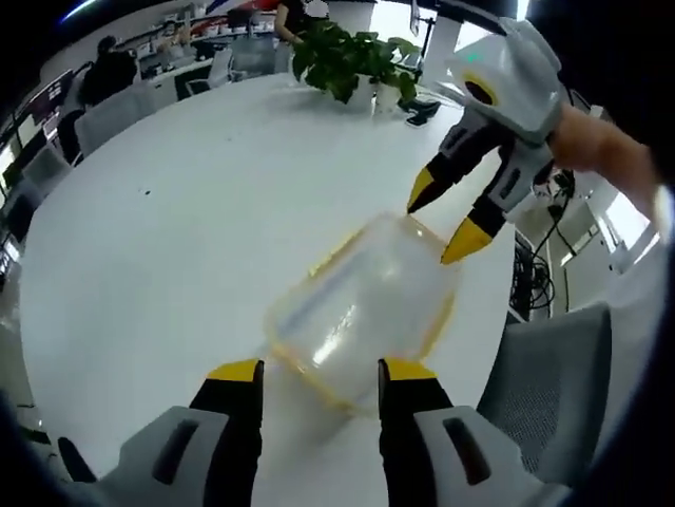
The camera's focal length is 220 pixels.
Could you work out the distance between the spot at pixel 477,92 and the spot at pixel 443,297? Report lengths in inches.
9.2 in
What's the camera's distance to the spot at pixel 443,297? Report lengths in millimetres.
259 mm
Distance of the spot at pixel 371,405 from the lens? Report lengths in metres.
0.181 m
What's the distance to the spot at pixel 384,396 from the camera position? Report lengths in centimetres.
8.1 cm
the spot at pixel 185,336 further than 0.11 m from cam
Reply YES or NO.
YES
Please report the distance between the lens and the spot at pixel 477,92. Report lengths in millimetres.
95 mm
